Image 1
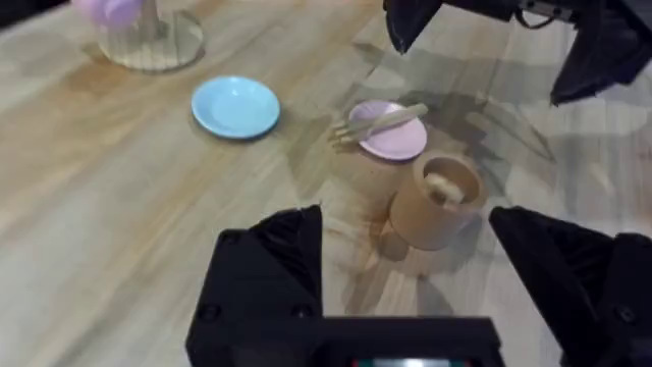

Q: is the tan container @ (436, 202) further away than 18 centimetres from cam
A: yes
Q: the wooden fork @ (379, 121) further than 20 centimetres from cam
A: yes
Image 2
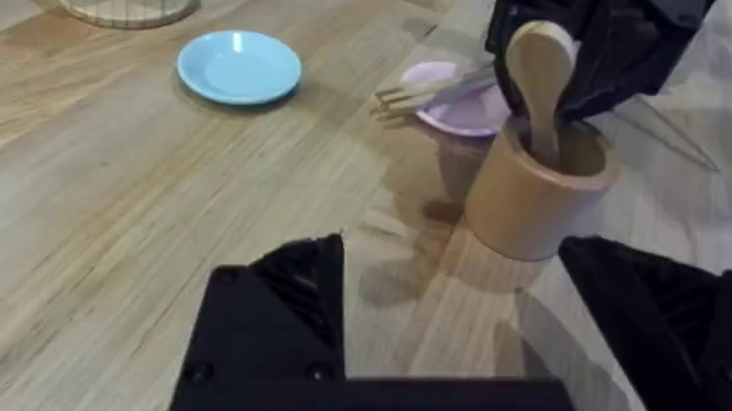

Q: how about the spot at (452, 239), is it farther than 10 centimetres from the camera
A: yes
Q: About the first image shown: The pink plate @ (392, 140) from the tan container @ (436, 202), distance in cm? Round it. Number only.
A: 12
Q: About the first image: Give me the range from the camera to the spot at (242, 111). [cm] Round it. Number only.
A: 35
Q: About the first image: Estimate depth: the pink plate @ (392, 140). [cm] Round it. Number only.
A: 37
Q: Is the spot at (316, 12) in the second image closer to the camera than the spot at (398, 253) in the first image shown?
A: no
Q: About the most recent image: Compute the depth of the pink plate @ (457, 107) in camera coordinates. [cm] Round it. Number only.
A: 33
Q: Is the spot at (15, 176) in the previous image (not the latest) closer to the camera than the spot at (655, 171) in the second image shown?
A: yes
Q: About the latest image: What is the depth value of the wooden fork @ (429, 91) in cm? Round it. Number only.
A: 32
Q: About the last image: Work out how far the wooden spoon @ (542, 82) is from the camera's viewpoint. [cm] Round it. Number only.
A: 21
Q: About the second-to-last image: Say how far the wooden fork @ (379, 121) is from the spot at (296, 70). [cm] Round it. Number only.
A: 12
